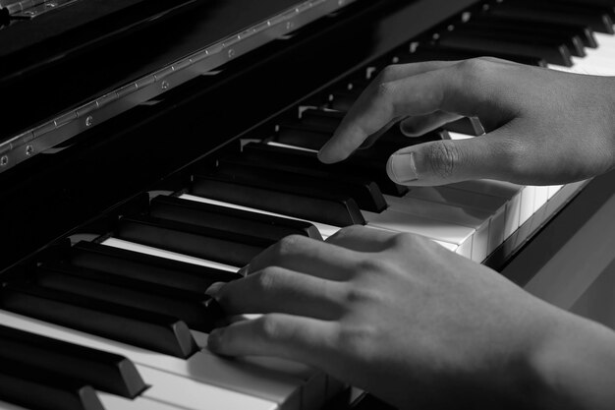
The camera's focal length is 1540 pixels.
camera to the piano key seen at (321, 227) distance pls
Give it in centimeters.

Close to 75.5 cm.

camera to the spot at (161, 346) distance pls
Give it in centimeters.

Close to 64.9 cm.

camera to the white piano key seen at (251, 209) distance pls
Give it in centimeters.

Close to 77.4 cm.

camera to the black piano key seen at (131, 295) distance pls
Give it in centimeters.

Close to 67.7 cm.

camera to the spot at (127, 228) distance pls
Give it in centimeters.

Close to 74.2 cm.

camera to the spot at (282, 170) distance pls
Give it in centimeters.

Close to 79.9 cm.

